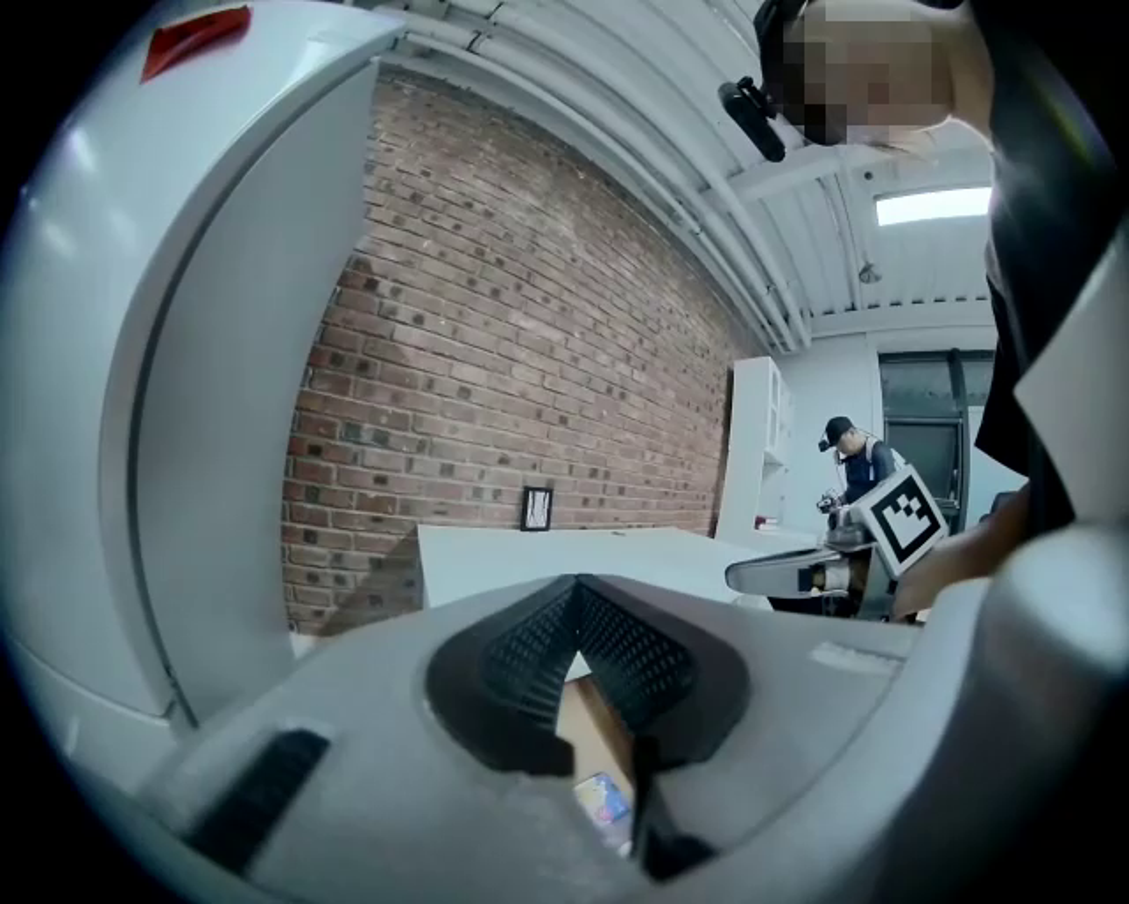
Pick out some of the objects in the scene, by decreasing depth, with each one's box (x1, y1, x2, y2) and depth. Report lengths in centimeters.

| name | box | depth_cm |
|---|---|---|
| white shelf cabinet | [714, 357, 794, 546] | 151.9 |
| black picture frame | [520, 487, 554, 533] | 88.8 |

